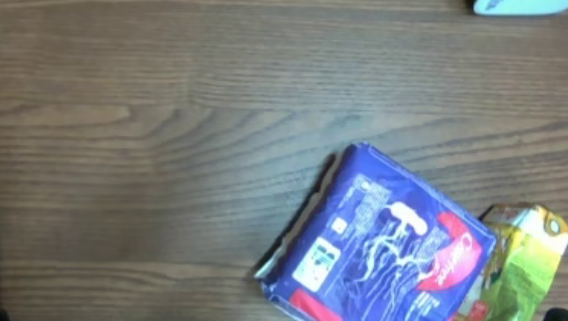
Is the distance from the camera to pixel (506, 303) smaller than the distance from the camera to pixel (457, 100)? Yes.
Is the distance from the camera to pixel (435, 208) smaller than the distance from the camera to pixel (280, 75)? Yes.
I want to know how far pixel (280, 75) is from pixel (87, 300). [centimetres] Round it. 24 centimetres.
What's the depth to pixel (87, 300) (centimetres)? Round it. 38 centimetres.
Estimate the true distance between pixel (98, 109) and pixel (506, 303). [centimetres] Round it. 34 centimetres.
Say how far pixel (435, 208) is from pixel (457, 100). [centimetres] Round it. 12 centimetres.
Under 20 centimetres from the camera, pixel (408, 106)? No.
